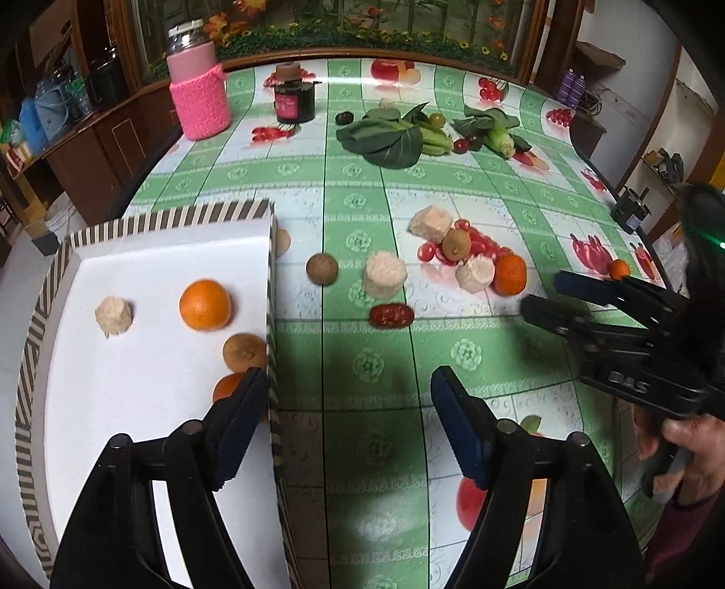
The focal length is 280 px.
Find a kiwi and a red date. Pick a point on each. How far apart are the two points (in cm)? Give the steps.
Kiwi: at (321, 269), depth ≈ 18.3 cm
Red date: at (391, 316), depth ≈ 17.2 cm
Difference across the image ≈ 5.3 cm
Depth difference = 18.3 − 17.2 = 1.1 cm
Distance = √(difference across the image² + depth difference²) = √(5.3² + 1.1²) = 5.4 cm
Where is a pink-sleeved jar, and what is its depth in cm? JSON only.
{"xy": [198, 91], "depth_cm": 25.1}
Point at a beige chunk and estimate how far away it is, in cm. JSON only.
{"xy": [113, 316], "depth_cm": 14.9}
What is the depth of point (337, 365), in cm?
16.8
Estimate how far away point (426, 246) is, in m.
0.221
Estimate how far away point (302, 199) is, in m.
0.244
